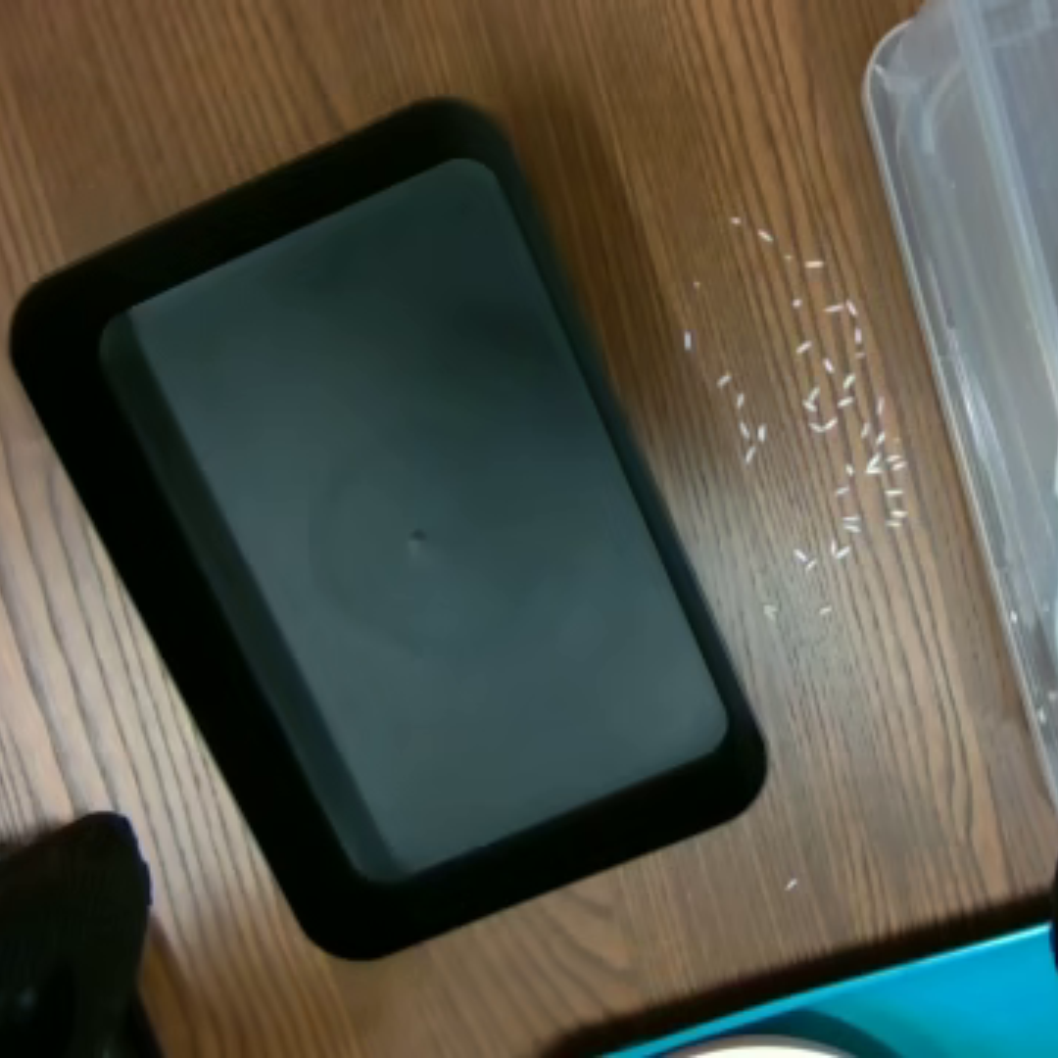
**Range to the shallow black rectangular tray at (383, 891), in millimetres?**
around 392 mm

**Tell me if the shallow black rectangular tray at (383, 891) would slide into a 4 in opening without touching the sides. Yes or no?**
no

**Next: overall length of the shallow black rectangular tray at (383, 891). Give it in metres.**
around 0.287 m

